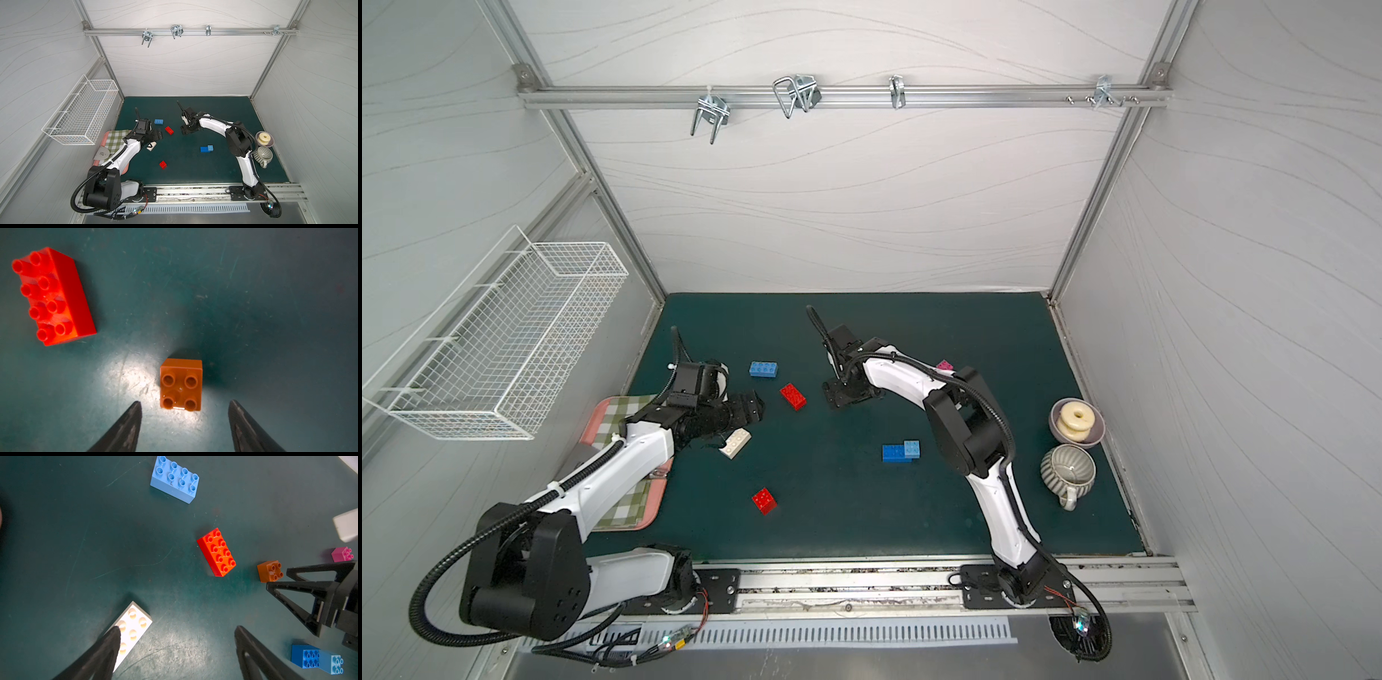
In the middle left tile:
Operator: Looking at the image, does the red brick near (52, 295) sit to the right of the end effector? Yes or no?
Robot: No
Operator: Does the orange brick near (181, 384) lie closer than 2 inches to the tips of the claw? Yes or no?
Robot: Yes
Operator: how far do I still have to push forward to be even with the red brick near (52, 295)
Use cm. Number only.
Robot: 4.0
